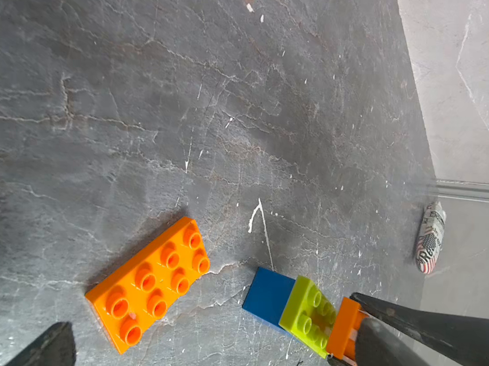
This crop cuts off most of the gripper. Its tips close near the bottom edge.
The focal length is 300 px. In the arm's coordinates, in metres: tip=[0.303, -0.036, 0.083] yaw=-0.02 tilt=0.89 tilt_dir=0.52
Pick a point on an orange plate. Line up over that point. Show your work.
Orange plate: at (133, 298)
Going straight down, the gripper lands at: (118, 285)
Error right in the picture: about 0.007 m
Error up in the picture: about -0.009 m
Picture right, in the arm's axes = (cos(yaw), sin(yaw)) = (cos(-0.02), sin(-0.02)) = (1.000, -0.020)
Picture up, in the arm's axes = (-sin(yaw), cos(yaw)) = (0.020, 1.000)
Move = error right * picture right + error up * picture up = 0.007 * (1.000, -0.020) + (-0.009) * (0.020, 1.000) = (0.007, -0.009) m
Target = tip + move = (0.303, -0.036) + (0.007, -0.009) = (0.310, -0.045) m
Length of the move = sqrt(0.007^2 + (-0.009)^2) = 0.011 m
Lined up before moving (within 0.02 m)? 0.011 < 0.02, so yes
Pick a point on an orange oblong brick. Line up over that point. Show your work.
Orange oblong brick: at (350, 316)
Going straight down, the gripper lands at: (118, 285)
Error right in the picture: about 0.112 m
Error up in the picture: about -0.035 m
Picture right, in the arm's axes = (cos(yaw), sin(yaw)) = (cos(-0.02), sin(-0.02)) = (1.000, -0.020)
Picture up, in the arm's axes = (-sin(yaw), cos(yaw)) = (0.020, 1.000)
Move = error right * picture right + error up * picture up = 0.112 * (1.000, -0.020) + (-0.035) * (0.020, 1.000) = (0.111, -0.037) m
Target = tip + move = (0.303, -0.036) + (0.111, -0.037) = (0.414, -0.073) m
Length of the move = sqrt(0.111^2 + (-0.037)^2) = 0.117 m
Lined up before moving (within 0.02 m)? 0.117 >= 0.02, so no
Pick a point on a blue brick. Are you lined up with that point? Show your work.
Blue brick: at (270, 288)
Going straight down, the gripper lands at: (118, 285)
Error right in the picture: about 0.112 m
Error up in the picture: about -0.035 m
Picture right, in the arm's axes = (cos(yaw), sin(yaw)) = (cos(-0.02), sin(-0.02)) = (1.000, -0.020)
Picture up, in the arm's axes = (-sin(yaw), cos(yaw)) = (0.020, 1.000)
Move = error right * picture right + error up * picture up = 0.112 * (1.000, -0.020) + (-0.035) * (0.020, 1.000) = (0.111, -0.037) m
Target = tip + move = (0.303, -0.036) + (0.111, -0.037) = (0.414, -0.073) m
Length of the move = sqrt(0.111^2 + (-0.037)^2) = 0.117 m
Lined up (within 0.02 m)? 0.117 >= 0.02, so no
